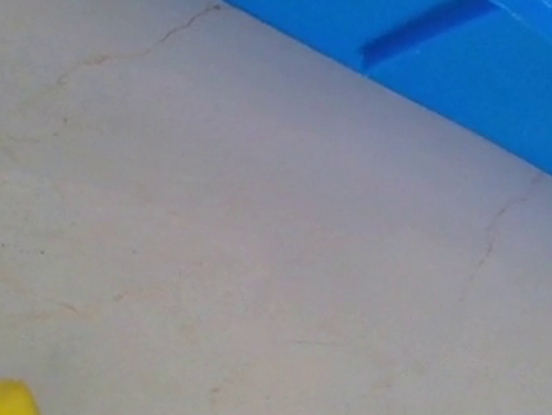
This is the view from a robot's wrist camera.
Can you tell how far pixel (187, 409) is from the camera? Answer: around 8.0 inches
What depth would a depth sensor at the camera report for the plastic bin @ (460, 17)? Answer: around 7.9 inches
what is distance between pixel (339, 177) and pixel (277, 17) Answer: around 2.5 inches
Let me check the distance from the plastic bin @ (460, 17) to pixel (322, 266). Answer: around 3.9 inches
